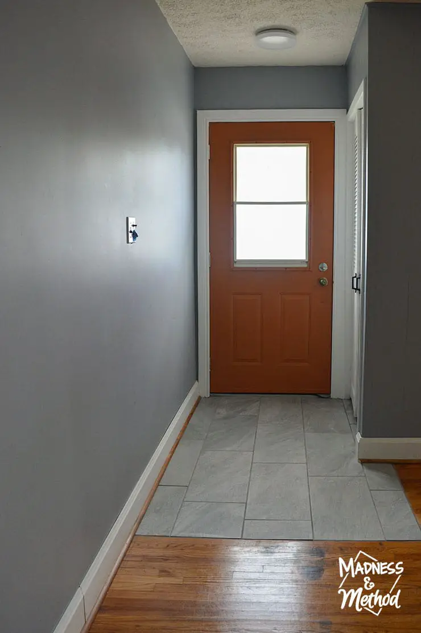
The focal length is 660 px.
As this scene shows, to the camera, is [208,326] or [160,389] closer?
[160,389]

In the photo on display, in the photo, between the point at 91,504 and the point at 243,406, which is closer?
the point at 91,504

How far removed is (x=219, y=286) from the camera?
5.03m

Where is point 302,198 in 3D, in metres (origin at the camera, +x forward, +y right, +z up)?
(4.88, 0.68, 0.87)

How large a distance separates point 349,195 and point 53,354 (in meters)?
3.43

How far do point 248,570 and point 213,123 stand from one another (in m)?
3.37

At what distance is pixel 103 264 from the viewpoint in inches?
93.5

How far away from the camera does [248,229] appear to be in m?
4.93

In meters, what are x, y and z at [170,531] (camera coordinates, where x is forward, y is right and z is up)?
(2.81, -0.17, -0.92)

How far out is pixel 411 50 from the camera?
3.40 meters

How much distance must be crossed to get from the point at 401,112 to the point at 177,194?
4.61ft

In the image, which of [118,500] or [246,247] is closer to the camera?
[118,500]

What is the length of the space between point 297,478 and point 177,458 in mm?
705

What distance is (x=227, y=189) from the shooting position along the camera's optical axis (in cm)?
491

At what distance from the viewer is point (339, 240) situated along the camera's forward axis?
4875mm

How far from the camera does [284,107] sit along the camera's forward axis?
189 inches

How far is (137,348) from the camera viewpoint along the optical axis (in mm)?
2961

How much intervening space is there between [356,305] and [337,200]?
86 cm

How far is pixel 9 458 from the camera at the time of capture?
155cm

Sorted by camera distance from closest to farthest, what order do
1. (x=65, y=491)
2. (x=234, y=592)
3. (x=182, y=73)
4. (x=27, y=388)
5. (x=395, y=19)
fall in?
(x=27, y=388) → (x=65, y=491) → (x=234, y=592) → (x=395, y=19) → (x=182, y=73)

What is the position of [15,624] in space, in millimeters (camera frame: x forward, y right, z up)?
(1583, -468, -738)

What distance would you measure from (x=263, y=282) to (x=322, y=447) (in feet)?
5.05

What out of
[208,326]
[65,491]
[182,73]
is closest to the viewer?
[65,491]
